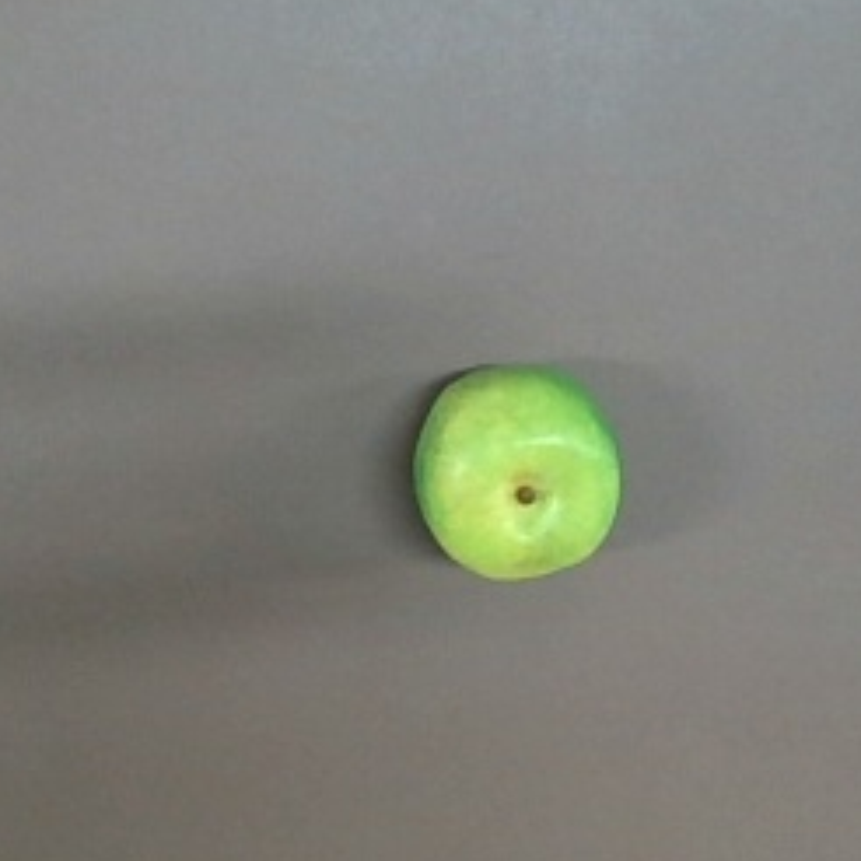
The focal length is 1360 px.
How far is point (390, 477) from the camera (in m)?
0.56
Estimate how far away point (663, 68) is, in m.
0.52
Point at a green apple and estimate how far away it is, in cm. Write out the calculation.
Position in the image: (519, 474)
Endpoints: (518, 365), (518, 579)
Size in the image = 579 − 365 = 214 px
Actual size ≈ 8.1 cm
Distance = focal length × actual size / size in the image = 1360 × 8.1 / 214 = 51.5 cm
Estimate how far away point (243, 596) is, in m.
0.57
